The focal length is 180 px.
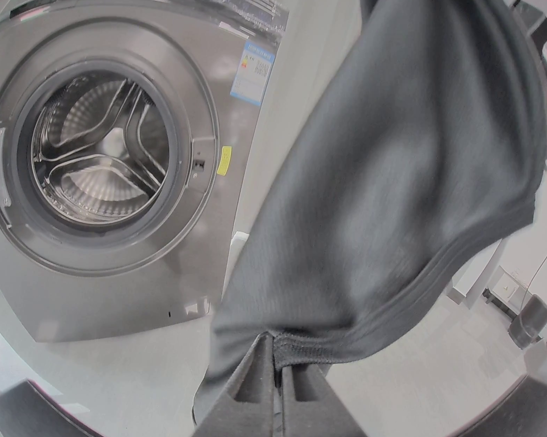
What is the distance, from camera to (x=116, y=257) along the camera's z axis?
0.29m

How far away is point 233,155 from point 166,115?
14.3cm

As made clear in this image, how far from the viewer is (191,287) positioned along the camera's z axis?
0.42 metres

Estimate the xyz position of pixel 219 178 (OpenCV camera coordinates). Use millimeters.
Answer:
(-106, -80, 351)

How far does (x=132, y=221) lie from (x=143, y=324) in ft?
0.94

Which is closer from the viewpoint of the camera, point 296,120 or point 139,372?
point 139,372

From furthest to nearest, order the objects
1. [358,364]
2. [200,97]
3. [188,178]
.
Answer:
[358,364] > [188,178] > [200,97]

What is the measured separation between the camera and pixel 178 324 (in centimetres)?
45.6

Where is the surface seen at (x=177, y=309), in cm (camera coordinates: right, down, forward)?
(-26.2, 24.1, 41.8)

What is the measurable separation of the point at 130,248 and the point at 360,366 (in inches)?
29.24

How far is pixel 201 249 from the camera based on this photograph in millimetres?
394

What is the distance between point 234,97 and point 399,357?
97.0cm

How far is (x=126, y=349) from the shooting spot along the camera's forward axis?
320mm

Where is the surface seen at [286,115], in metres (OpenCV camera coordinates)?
(0.064, -0.520, 0.861)

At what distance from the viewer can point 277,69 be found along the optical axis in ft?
2.48

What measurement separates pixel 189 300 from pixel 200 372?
196mm

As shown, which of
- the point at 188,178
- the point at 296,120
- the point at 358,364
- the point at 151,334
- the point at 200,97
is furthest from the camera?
the point at 296,120

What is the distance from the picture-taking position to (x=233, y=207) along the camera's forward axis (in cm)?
39.8

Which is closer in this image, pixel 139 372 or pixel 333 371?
pixel 139 372

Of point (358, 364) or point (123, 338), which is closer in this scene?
point (123, 338)

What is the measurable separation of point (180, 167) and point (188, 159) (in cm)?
2.0

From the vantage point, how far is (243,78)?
0.28m

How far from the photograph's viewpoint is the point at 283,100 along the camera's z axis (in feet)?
2.72
